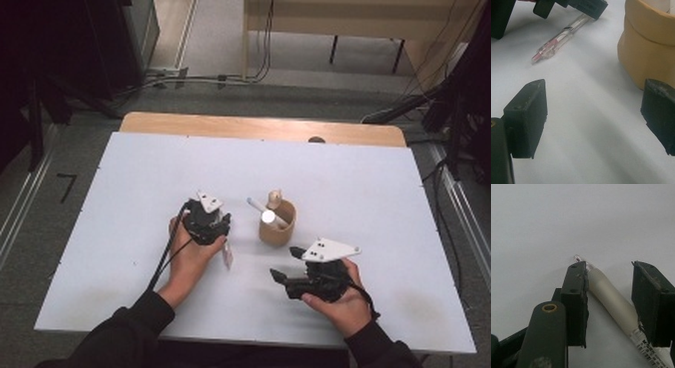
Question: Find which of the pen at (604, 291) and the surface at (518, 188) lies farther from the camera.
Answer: surface at (518, 188)

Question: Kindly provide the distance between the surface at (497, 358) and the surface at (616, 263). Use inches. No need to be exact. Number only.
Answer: 3

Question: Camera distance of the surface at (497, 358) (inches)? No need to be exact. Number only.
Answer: 2

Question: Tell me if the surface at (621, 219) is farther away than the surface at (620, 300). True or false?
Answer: true

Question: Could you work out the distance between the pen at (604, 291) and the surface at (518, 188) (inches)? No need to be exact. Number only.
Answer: 5

